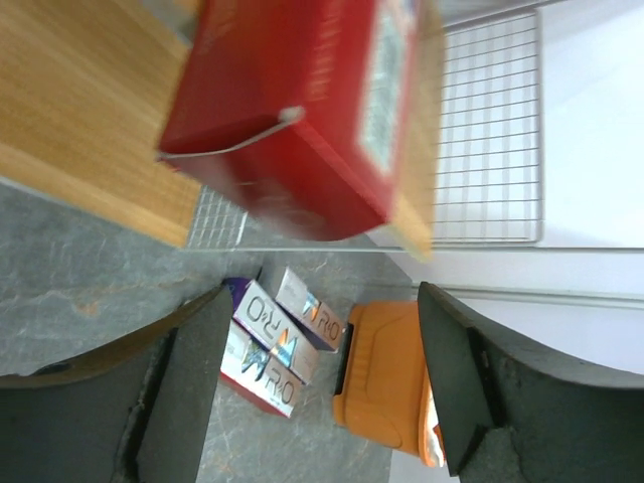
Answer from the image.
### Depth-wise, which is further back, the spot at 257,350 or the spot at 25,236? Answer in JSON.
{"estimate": "spot at 257,350"}

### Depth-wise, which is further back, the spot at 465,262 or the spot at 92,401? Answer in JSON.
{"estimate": "spot at 465,262"}

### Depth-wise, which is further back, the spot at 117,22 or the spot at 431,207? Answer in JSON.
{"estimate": "spot at 117,22"}

